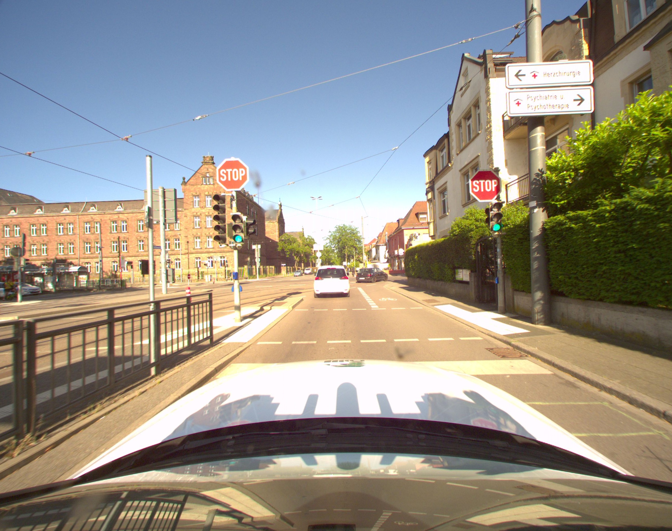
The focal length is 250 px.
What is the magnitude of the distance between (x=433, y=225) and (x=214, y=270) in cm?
4059

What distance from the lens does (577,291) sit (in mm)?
5007

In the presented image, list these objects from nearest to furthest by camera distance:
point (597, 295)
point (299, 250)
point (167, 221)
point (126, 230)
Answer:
point (597, 295), point (167, 221), point (126, 230), point (299, 250)

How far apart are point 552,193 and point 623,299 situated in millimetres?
2479

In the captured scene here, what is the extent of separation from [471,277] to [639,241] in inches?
210

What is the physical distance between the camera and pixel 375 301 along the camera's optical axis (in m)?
10.7

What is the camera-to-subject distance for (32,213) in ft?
159

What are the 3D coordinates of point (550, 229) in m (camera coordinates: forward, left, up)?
(5.39, -4.49, 0.74)

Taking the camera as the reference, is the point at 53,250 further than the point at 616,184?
Yes

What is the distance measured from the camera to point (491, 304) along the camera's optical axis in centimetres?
841

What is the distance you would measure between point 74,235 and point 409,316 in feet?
220

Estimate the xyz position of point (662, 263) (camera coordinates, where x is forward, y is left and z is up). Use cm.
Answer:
(362, -464, 0)

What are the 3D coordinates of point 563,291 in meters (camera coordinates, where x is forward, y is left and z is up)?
(5.23, -4.64, -0.56)

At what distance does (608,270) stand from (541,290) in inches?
57.9

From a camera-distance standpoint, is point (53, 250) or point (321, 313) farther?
point (53, 250)

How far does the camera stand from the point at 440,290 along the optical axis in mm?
12101

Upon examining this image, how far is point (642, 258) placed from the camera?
152 inches

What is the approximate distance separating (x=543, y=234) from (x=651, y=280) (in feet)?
6.62

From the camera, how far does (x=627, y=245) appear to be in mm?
3935

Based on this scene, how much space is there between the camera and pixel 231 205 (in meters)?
7.13

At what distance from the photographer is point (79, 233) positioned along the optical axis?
4810cm

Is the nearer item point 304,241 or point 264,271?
point 264,271

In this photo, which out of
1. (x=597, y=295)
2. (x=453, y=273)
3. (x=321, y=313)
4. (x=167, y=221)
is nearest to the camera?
(x=597, y=295)
